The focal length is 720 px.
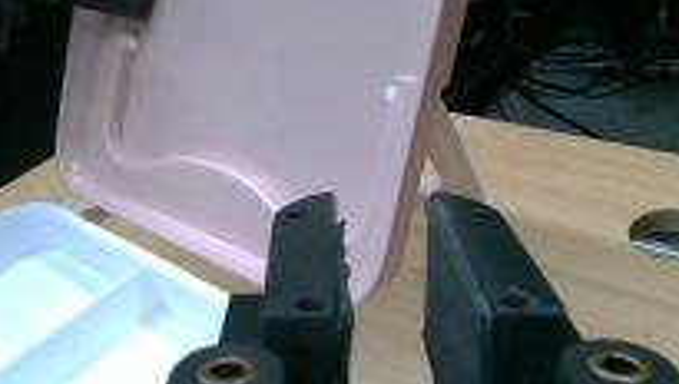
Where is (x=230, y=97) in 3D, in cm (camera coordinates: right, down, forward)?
(-4.7, -4.1, 30.9)

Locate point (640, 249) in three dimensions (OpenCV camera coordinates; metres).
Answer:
(0.178, 0.034, 0.429)

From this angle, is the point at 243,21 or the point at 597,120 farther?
the point at 597,120

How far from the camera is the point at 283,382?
6.7cm

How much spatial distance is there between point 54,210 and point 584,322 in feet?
0.929

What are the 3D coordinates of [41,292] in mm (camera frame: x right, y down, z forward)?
(-140, 47, 333)

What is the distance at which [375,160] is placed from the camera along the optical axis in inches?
9.84

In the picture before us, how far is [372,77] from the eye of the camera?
10.09 inches

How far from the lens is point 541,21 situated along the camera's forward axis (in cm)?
209.6

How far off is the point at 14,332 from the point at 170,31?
6.06 inches

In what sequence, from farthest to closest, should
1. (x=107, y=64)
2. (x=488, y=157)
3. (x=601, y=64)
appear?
1. (x=601, y=64)
2. (x=488, y=157)
3. (x=107, y=64)

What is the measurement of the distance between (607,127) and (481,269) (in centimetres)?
178.7

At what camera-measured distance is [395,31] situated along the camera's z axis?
250 mm

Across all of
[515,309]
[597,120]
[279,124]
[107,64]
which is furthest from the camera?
[597,120]

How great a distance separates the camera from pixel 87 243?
0.336 metres

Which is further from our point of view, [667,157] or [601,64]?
[601,64]

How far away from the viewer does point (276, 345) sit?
0.244 feet

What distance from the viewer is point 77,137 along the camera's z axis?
14.51 inches

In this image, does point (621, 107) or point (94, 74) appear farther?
point (621, 107)

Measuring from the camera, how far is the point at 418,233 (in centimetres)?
48.7

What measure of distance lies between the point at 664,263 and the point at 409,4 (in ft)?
0.846

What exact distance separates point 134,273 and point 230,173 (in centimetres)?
5.8

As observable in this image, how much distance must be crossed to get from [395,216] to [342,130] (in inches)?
1.79
